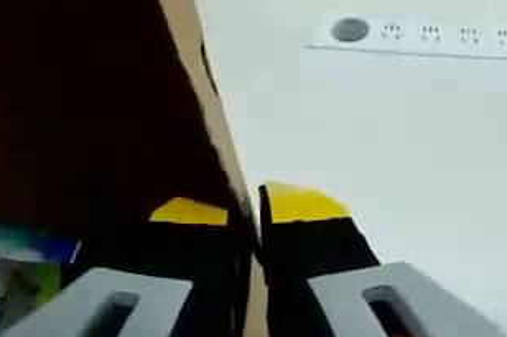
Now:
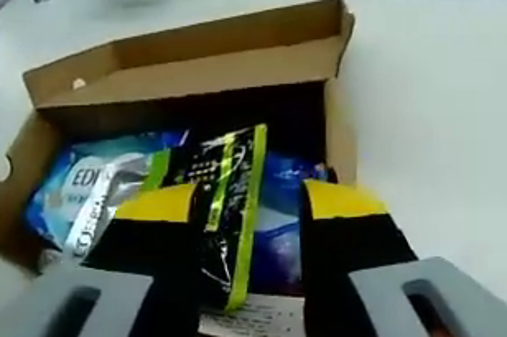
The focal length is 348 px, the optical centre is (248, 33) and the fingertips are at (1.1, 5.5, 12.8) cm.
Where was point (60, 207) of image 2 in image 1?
out of view
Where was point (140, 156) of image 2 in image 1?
[36, 259]
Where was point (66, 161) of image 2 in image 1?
out of view
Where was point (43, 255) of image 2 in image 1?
out of view
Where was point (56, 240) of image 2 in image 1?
out of view
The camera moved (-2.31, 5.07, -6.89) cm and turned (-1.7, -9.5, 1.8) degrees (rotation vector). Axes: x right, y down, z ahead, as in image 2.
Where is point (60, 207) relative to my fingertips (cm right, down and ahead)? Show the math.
Match in image 1: out of view, so can't triangulate
Depth by eye: about 25.0 cm
Right of the camera: about -17.0 cm
Down from the camera: about 15.7 cm
Offset = (right, down, depth) - fingertips = (-17.0, 15.7, 25.0) - (1.1, 5.5, 12.8) = (-18.1, 10.2, 12.2) cm
If I closed now, would that point be between the fingertips? no
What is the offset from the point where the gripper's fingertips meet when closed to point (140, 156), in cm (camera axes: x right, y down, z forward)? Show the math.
Match in image 1: (36, 259)
Lens distortion: too large to triangulate
Depth by eye: about 25.2 cm
Right of the camera: about -8.5 cm
Down from the camera: about 9.7 cm
Offset = (right, down, depth) - fingertips = (-8.5, 9.7, 25.2) - (1.1, 5.5, 12.8) = (-9.6, 4.2, 12.4) cm
If I closed now, would that point be between the fingertips? no
